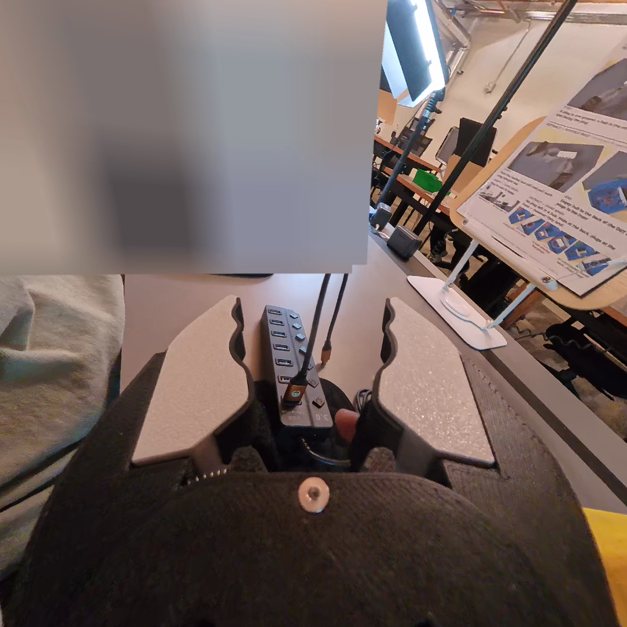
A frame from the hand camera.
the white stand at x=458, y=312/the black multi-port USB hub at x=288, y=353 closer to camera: the black multi-port USB hub
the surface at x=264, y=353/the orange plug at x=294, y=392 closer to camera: the orange plug at x=294, y=392
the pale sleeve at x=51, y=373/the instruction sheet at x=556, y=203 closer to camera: the pale sleeve
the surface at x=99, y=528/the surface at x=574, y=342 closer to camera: the surface at x=99, y=528
